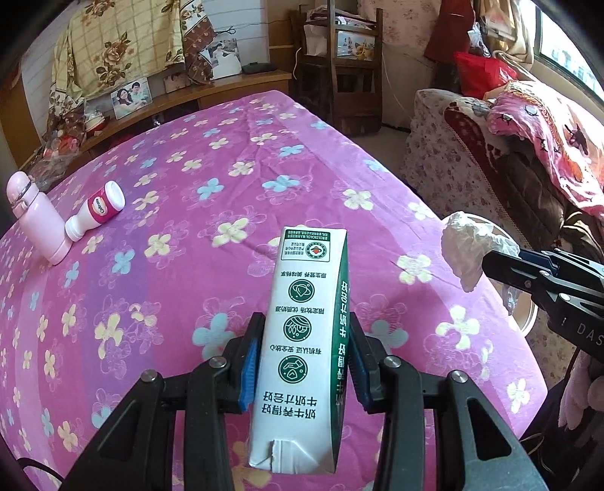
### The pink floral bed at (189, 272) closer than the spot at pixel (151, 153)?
yes

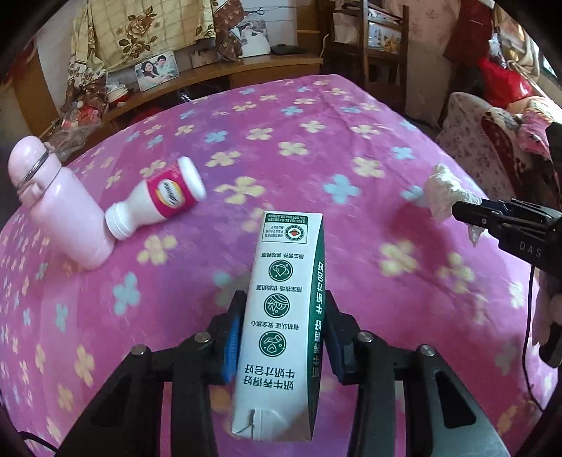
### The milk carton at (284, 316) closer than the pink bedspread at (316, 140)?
yes

